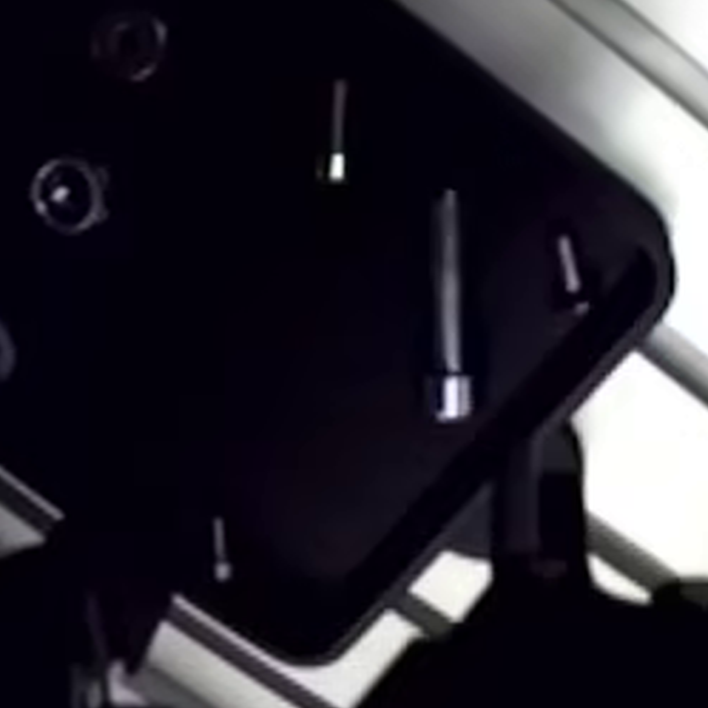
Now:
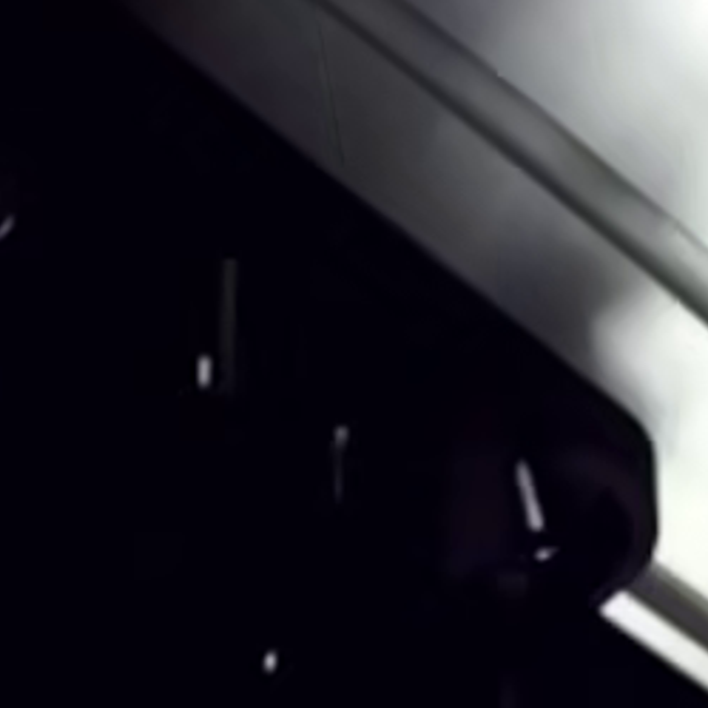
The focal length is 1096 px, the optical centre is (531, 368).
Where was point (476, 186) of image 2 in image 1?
[531, 22]
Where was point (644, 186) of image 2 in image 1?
[657, 18]
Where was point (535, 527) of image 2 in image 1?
[573, 288]
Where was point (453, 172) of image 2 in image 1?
[513, 11]
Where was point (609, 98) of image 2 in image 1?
out of view
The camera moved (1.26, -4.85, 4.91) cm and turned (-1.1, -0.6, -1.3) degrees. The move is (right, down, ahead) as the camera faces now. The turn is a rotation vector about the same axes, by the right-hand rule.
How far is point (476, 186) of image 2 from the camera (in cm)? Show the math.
Match in image 1: (531, 22)
Lens distortion: too large to triangulate
Depth by eye: about 17.2 cm
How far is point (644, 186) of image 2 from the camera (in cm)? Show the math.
Match in image 1: (657, 18)
Lens distortion: too large to triangulate
Depth by eye: about 16.9 cm
